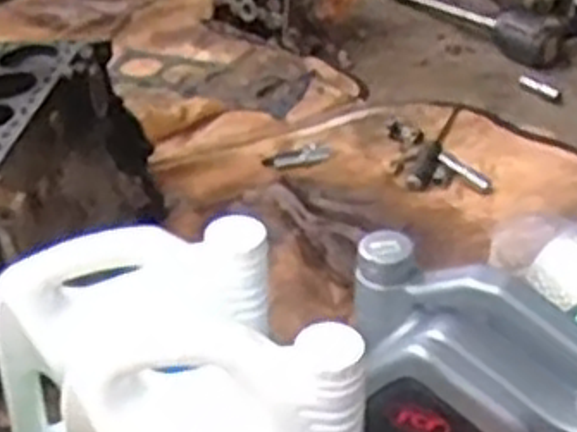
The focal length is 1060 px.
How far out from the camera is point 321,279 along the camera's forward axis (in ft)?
4.000

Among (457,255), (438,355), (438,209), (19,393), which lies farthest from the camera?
(438,209)

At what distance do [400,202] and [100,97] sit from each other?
0.407 metres

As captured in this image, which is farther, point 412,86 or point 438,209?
point 412,86

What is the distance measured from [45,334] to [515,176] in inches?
30.71

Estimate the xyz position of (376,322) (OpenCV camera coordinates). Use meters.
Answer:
(0.070, 0.085, 0.840)

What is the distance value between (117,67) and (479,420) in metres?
1.071

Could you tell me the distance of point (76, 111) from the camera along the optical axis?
1214 millimetres

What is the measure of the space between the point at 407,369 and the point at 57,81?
56.4cm

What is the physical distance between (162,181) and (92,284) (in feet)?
1.801

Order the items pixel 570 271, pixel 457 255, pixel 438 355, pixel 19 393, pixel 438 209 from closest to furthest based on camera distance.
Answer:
1. pixel 438 355
2. pixel 19 393
3. pixel 570 271
4. pixel 457 255
5. pixel 438 209

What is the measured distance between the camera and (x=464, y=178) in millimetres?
1428

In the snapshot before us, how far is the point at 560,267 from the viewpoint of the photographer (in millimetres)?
1119

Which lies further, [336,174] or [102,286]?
[336,174]

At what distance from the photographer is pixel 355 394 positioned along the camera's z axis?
74.7cm

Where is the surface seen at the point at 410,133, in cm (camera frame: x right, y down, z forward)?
(17.8, -12.0, 153.8)

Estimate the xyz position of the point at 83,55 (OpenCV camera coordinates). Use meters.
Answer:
(-0.234, -0.183, 1.229)

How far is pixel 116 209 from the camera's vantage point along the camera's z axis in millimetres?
1244

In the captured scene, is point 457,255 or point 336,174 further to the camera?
point 336,174

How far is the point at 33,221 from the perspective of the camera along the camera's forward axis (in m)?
1.055

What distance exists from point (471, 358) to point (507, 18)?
3.574ft

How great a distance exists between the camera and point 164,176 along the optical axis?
55.82 inches

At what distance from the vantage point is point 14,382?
91.7cm
